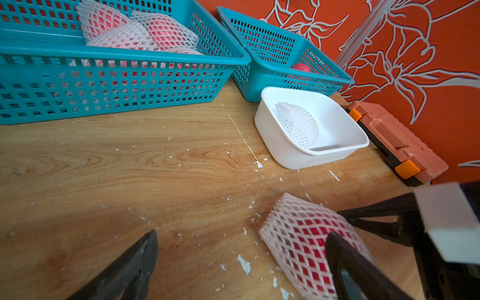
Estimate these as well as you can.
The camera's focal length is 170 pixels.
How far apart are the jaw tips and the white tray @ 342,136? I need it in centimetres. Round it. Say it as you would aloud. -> forty-one centimetres
